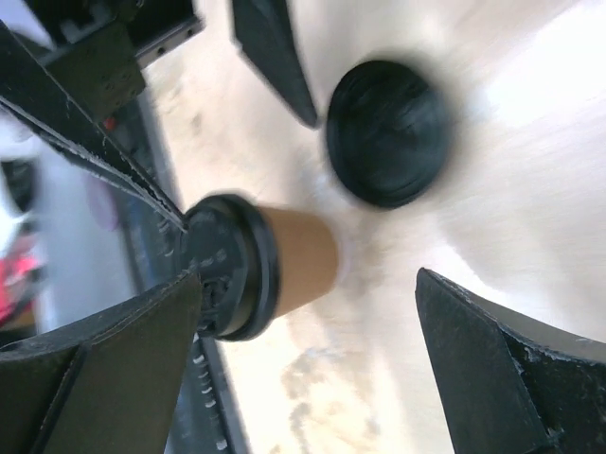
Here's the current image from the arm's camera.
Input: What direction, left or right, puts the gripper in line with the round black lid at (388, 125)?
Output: The answer is right.
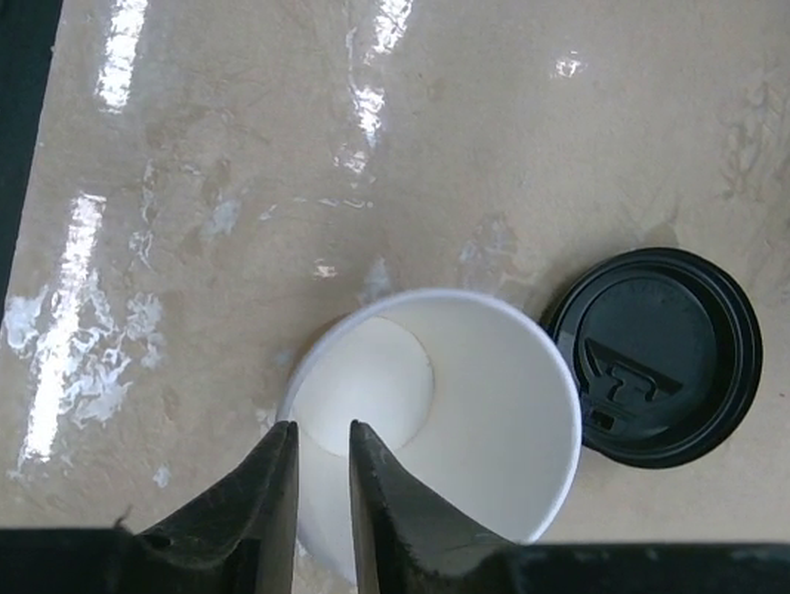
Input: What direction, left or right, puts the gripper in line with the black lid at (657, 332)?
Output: The answer is right.
